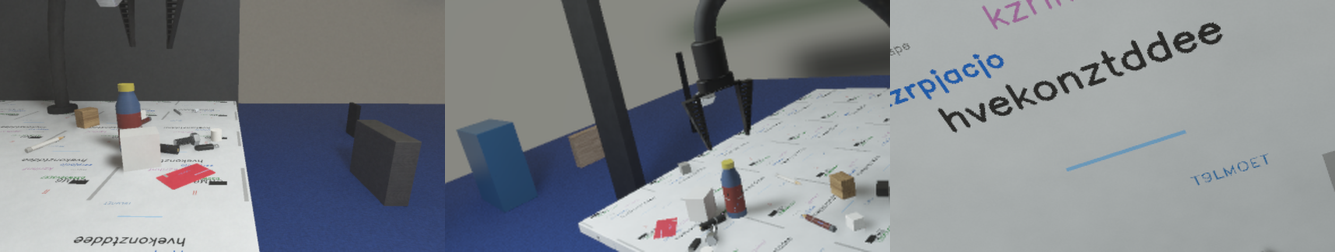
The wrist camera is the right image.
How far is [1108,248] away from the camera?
41.2cm

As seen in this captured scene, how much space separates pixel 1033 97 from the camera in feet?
1.155

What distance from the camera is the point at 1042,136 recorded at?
1.200 ft

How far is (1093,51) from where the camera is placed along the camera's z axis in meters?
0.338

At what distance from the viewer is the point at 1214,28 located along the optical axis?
0.331 meters

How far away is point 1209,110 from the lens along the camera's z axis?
358 mm
